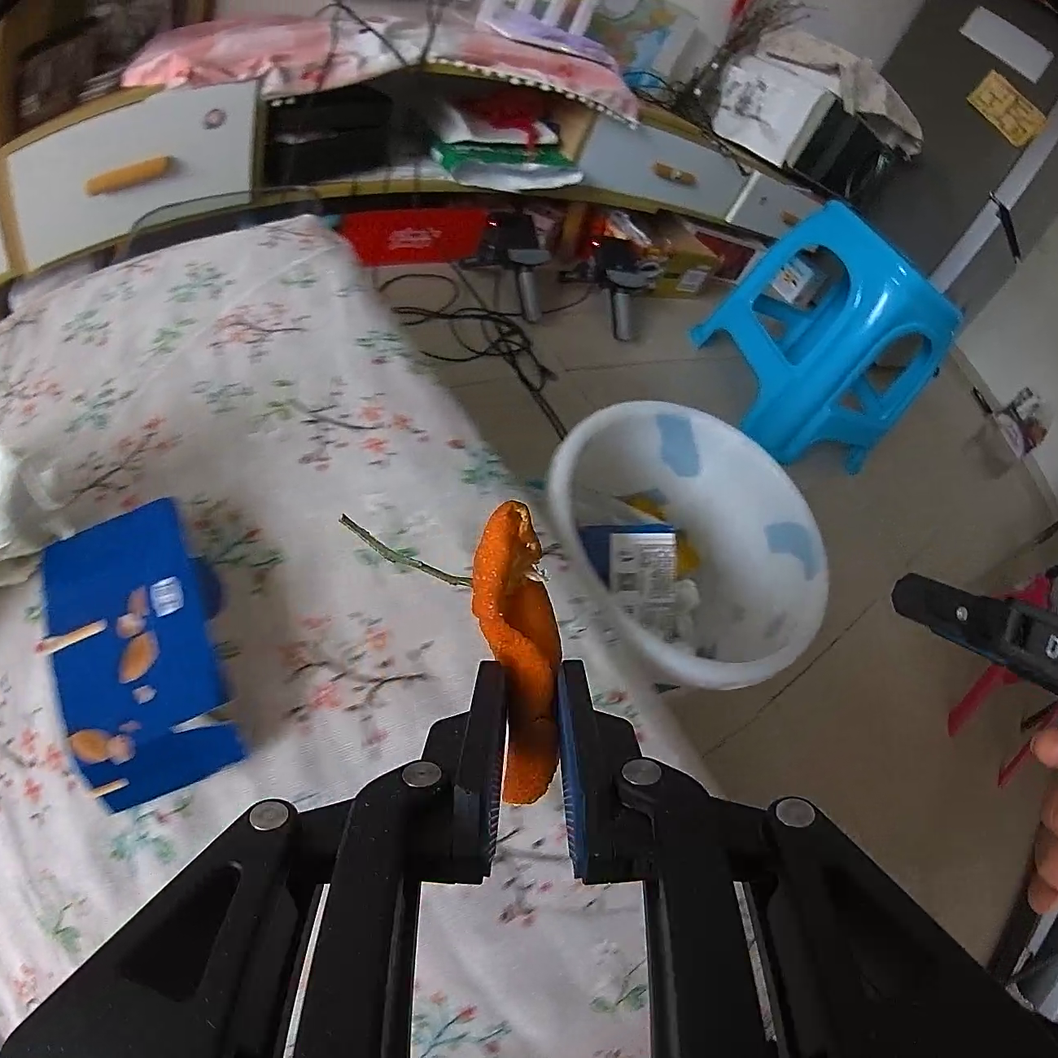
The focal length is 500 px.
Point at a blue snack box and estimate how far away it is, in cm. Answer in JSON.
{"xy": [142, 652], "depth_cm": 12.6}
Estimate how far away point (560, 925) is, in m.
0.14
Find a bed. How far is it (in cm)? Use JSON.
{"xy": [239, 391], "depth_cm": 20.6}
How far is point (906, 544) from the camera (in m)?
0.92
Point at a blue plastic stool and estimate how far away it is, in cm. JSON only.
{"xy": [833, 326], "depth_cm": 69.7}
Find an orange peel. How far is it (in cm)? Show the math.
Pixel: (512, 603)
Edges: (493, 656), (561, 645)
Size in pixels = √((561 − 493)² + (656 − 645)²) = 69 px
Actual size ≈ 1.6 cm
Distance from the camera = focal length × actual size / size in pixels = 500 × 1.6 / 69 = 11.6 cm
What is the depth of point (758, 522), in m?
0.34
